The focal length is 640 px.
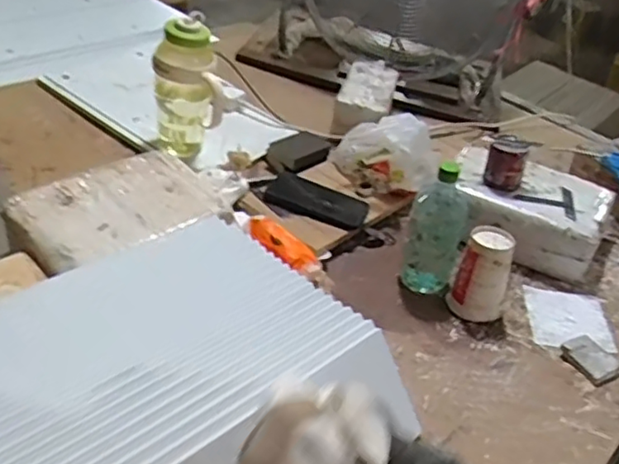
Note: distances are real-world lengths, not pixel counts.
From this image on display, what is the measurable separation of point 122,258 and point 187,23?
43.2cm

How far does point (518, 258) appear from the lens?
1.031m

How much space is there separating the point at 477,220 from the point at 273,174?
369 mm

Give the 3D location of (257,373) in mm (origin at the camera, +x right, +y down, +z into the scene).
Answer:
(-56, 154, 693)

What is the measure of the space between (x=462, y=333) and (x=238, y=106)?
0.675 m

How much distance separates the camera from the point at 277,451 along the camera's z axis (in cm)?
50.8

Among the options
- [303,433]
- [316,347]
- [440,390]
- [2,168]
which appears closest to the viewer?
[303,433]

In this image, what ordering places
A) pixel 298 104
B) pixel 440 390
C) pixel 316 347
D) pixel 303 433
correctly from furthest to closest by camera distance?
pixel 298 104, pixel 440 390, pixel 316 347, pixel 303 433

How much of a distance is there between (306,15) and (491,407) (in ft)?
3.731

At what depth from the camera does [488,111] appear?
146.0cm

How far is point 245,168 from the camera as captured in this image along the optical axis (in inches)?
43.23

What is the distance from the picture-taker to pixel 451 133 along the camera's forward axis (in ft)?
4.415

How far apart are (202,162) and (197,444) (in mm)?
657

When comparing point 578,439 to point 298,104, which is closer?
point 578,439

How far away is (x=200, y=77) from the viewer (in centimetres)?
104.4

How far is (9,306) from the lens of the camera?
2.472 feet

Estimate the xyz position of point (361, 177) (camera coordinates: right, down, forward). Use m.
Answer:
(0.093, -0.097, 1.131)

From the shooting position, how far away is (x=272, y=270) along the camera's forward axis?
821 millimetres

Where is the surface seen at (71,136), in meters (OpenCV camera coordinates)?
(-0.433, -0.174, 1.181)

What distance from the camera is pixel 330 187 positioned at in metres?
1.106

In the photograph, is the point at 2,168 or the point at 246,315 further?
the point at 2,168

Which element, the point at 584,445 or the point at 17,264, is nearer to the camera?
the point at 584,445

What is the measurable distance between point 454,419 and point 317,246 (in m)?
0.372
